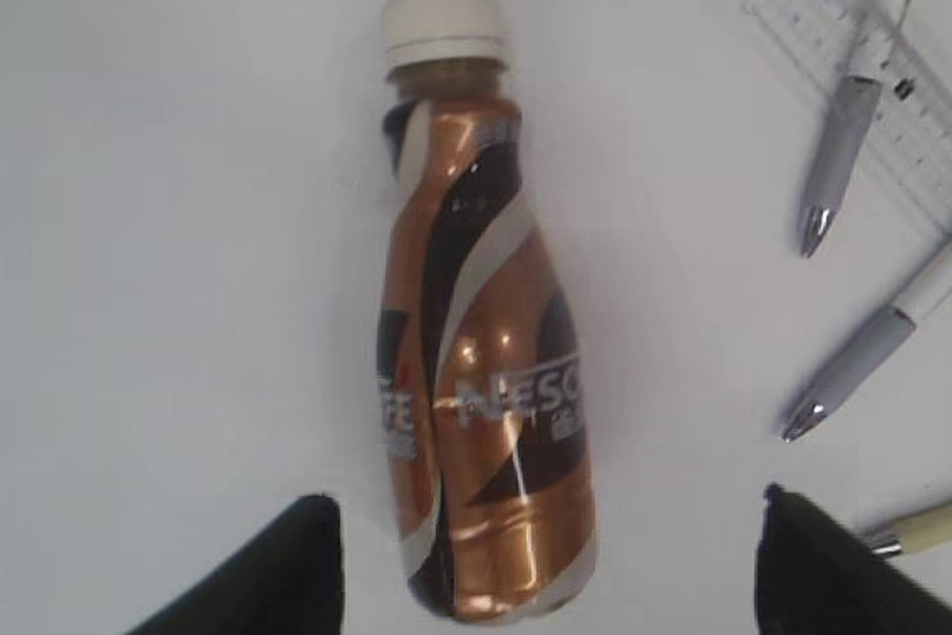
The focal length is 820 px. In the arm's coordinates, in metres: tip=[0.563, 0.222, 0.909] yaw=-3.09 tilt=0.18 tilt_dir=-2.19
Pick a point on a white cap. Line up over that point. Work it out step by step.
White cap: at (438, 20)
Going straight down, the gripper lands at: (508, 378)
Gap right in the image ≈ -0.015 m
Gap up in the image ≈ 0.088 m
Image right, in the arm's axes = (cos(yaw), sin(yaw)) = (cos(-3.09), sin(-3.09)) = (-0.999, -0.052)
Image up, in the arm's axes = (-sin(yaw), cos(yaw)) = (0.052, -0.999)
Move = gap right × image right + gap up × image up = -0.015 × (-0.999, -0.052) + 0.088 × (0.052, -0.999) = (0.020, -0.087) m
Target = tip + move = (0.563, 0.222) + (0.020, -0.087) = (0.583, 0.135) m
Distance to move = √(0.020² + (-0.087)²) = 0.089 m
Already lined up (within 0.02 m)? 0.089 ≥ 0.02, so no
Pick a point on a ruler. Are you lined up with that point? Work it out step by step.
Ruler: at (813, 4)
Going straight down, the gripper lands at: (508, 378)
Gap right in the image ≈ 0.097 m
Gap up in the image ≈ 0.099 m
Image right, in the arm's axes = (cos(yaw), sin(yaw)) = (cos(-3.09), sin(-3.09)) = (-0.999, -0.052)
Image up, in the arm's axes = (-sin(yaw), cos(yaw)) = (0.052, -0.999)
Move = gap right × image right + gap up × image up = 0.097 × (-0.999, -0.052) + 0.099 × (0.052, -0.999) = (-0.092, -0.104) m
Target = tip + move = (0.563, 0.222) + (-0.092, -0.104) = (0.471, 0.118) m
Distance to move = √((-0.092)² + (-0.104)²) = 0.139 m
Lined up (within 0.02 m)? 0.139 ≥ 0.02, so no
